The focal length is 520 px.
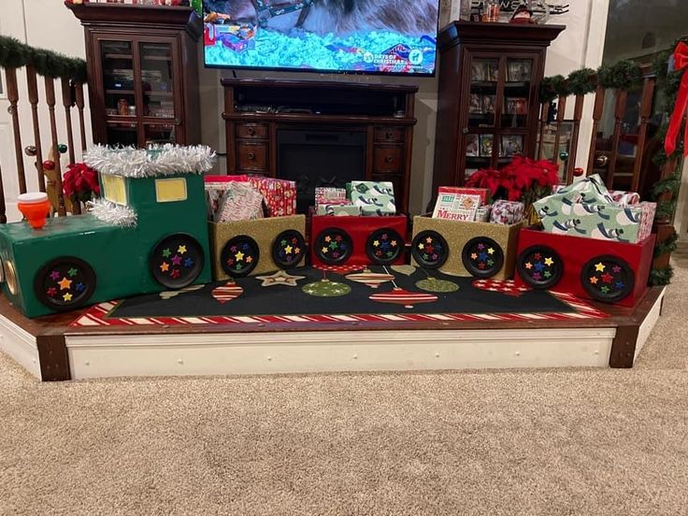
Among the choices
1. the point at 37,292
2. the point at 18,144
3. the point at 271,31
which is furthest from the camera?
the point at 271,31

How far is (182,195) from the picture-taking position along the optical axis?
1.77 m

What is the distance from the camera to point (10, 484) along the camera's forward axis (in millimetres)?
1057

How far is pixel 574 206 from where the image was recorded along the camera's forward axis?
1.79 meters

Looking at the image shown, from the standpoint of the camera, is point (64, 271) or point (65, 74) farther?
point (65, 74)

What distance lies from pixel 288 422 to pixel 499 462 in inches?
19.9

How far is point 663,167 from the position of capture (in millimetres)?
1940

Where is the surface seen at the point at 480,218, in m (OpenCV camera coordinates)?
(0.54, -0.16, 2.03)

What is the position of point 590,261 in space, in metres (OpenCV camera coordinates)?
(0.84, 0.01, 1.76)

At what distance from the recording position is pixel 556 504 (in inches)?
40.6

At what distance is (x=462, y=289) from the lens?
1868mm

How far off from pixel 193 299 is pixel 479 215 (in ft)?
3.67

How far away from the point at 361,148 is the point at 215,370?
2283 millimetres

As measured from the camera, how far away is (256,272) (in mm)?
1991

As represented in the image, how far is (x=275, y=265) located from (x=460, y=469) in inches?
44.8

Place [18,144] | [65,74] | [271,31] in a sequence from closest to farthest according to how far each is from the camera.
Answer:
[18,144] → [65,74] → [271,31]

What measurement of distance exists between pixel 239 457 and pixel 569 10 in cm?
390

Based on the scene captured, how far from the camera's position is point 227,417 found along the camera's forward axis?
130cm

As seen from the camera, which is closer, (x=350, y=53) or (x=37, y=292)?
(x=37, y=292)

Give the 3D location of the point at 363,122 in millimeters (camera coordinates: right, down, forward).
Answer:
(125, -879, 3361)

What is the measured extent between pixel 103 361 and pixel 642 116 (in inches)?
84.1

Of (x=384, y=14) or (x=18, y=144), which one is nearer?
(x=18, y=144)

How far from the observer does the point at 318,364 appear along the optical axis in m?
1.54
